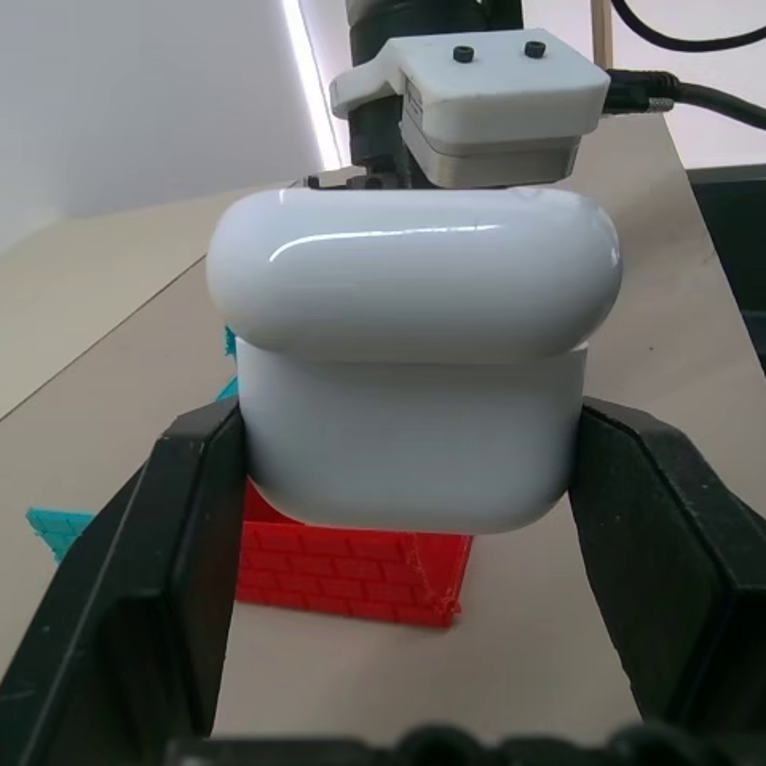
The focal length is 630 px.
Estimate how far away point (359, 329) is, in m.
0.076
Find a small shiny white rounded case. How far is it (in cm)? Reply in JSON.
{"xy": [412, 326], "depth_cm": 7.5}
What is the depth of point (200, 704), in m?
0.068
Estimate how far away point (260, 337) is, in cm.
7.9
